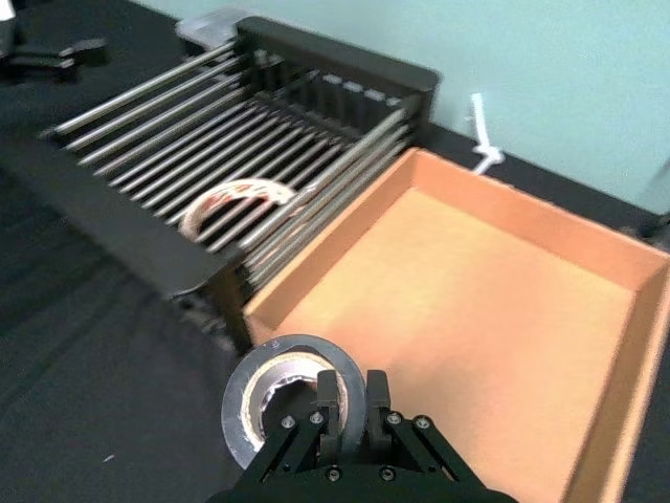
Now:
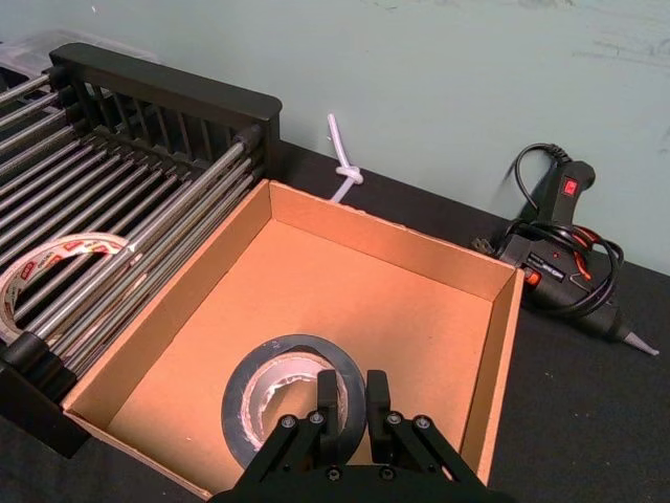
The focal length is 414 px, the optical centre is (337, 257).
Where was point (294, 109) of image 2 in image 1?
[440, 87]
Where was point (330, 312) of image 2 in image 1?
[464, 278]
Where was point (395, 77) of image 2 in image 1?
[556, 57]
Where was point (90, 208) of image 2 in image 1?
[254, 159]
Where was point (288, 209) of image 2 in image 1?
[430, 178]
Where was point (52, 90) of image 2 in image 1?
[229, 58]
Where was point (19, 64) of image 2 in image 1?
[200, 36]
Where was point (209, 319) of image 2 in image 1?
[353, 267]
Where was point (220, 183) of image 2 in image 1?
[377, 146]
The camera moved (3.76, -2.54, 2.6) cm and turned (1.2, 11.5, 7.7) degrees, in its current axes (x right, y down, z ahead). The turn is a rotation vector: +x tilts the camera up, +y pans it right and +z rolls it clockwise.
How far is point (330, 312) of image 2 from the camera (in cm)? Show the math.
Same point in image 1: (464, 278)
Lens distortion: small
Corrected for the turn = (464, 278) rotated by (-1.2, -11.5, -7.7) degrees = (380, 275)
Disparity in x = 380 − 330 = 50 px
Pixels from centre = 380 − 337 = 43 px
Depth = (focal length × move right − pixels from centre × move ahead) / disparity = (414 × 3.76 − 43 × 2.6) / 50 = (1556.64 − 111.8) / 50 = 1444.84 / 50 = 28.9 cm
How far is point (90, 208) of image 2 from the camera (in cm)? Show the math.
Same point in image 1: (254, 159)
Lens distortion: small
Corrected for the turn = (254, 159) rotated by (-1.2, -11.5, -7.7) degrees = (151, 180)
Disparity in x = 151 − 90 = 61 px
Pixels from centre = 151 − 337 = -186 px
Depth = (focal length × move right − pixels from centre × move ahead) / disparity = (414 × 3.76 − (-186) × 2.6) / 61 = (1556.64 − (-483.6)) / 61 = 2040.24 / 61 = 33.4 cm
